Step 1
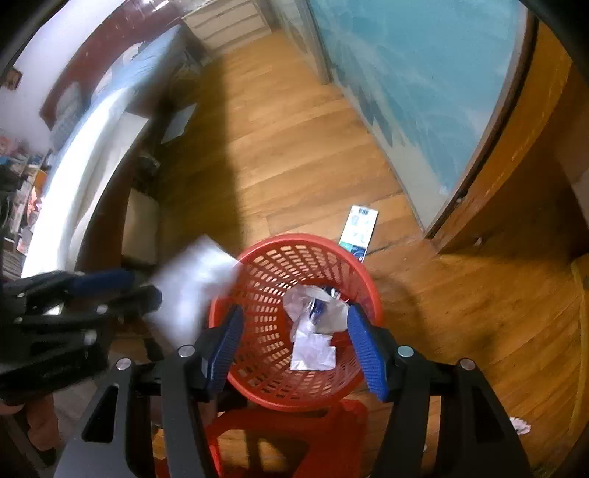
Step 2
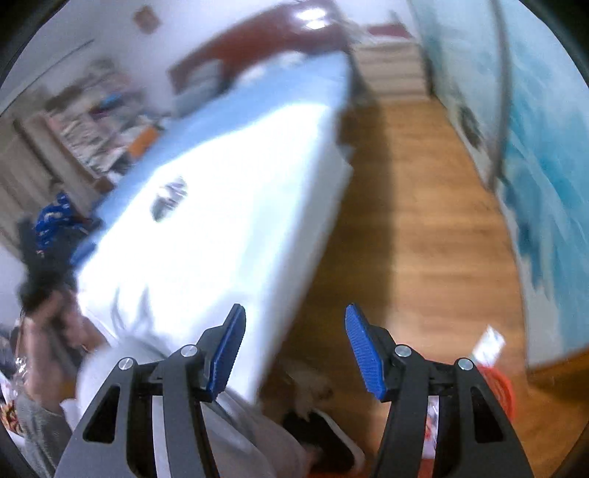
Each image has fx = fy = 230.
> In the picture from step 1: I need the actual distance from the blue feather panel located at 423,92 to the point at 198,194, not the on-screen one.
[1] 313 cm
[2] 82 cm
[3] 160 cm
[2] 82 cm
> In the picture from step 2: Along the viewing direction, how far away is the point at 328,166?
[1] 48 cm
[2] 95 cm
[1] 48 cm
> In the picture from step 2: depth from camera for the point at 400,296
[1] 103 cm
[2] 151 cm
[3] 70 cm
[3] 70 cm
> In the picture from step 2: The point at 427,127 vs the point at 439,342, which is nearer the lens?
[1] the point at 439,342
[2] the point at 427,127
[1] the point at 439,342
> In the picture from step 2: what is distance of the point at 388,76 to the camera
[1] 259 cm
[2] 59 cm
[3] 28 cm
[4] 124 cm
[4] 124 cm
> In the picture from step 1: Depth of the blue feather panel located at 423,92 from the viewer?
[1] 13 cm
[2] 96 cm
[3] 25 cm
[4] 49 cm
[3] 25 cm
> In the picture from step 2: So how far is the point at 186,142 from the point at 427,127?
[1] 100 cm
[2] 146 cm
[2] 146 cm
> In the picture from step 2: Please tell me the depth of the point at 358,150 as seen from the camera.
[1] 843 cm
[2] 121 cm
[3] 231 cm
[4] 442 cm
[2] 121 cm
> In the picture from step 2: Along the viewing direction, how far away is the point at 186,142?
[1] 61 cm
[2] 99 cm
[2] 99 cm
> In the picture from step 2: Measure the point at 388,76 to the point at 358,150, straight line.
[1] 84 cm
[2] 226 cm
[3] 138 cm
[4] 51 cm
[1] 84 cm
